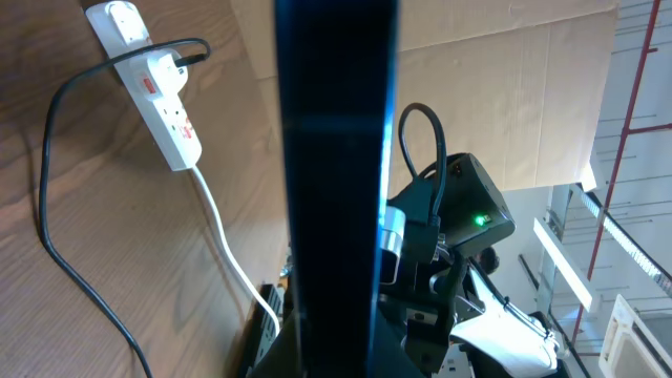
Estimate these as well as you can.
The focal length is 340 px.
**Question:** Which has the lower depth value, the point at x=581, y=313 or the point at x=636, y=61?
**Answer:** the point at x=636, y=61

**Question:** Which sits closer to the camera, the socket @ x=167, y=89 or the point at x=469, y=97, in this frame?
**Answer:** the socket @ x=167, y=89

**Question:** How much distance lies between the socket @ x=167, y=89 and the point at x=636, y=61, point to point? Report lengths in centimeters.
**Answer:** 370.0 cm

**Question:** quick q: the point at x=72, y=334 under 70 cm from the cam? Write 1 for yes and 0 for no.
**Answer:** 1

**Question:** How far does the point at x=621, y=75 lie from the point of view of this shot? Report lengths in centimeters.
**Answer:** 285.6 cm

